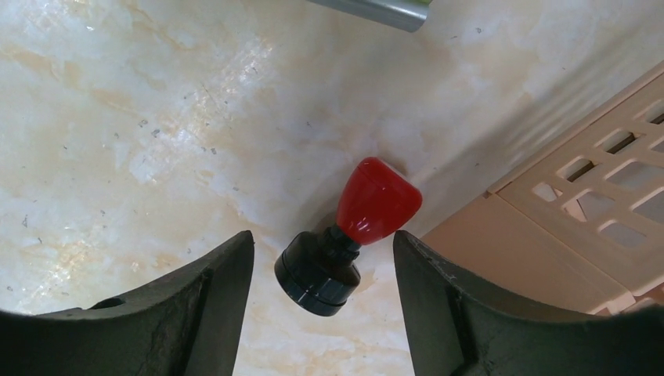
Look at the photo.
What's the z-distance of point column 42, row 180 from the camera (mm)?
169 millimetres.
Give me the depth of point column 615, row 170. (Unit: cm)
14 centimetres.
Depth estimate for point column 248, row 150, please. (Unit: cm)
17 centimetres.
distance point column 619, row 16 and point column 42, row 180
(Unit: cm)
29 centimetres.
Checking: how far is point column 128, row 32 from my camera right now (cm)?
15 centimetres.
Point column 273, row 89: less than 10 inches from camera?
Yes.
